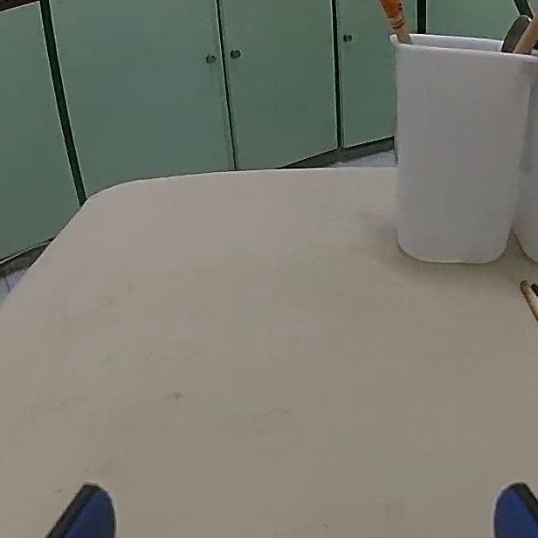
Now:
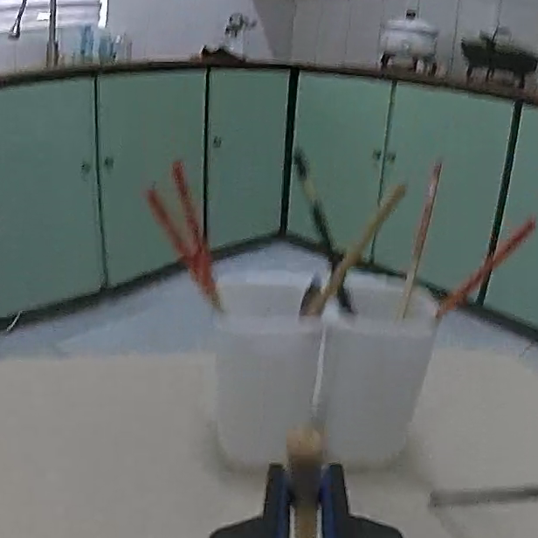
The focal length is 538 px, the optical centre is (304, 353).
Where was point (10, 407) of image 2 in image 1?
[129, 217]
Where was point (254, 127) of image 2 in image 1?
[384, 24]
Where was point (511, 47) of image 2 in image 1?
out of view
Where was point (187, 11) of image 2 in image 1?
out of view
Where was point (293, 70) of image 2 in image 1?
out of view
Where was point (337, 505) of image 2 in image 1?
on the gripper
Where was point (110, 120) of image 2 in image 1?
[234, 12]
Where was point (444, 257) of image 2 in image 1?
out of view
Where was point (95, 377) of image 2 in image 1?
[235, 187]
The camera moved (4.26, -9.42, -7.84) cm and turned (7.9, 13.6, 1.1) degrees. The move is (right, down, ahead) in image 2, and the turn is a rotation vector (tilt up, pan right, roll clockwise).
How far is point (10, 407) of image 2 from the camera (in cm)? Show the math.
In image 1: (129, 217)
Lens distortion: too large to triangulate
Estimated depth ≈ 41.9 cm
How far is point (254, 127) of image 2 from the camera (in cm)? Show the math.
In image 1: (384, 24)
Lens distortion: too large to triangulate
Estimated depth ≈ 195.0 cm
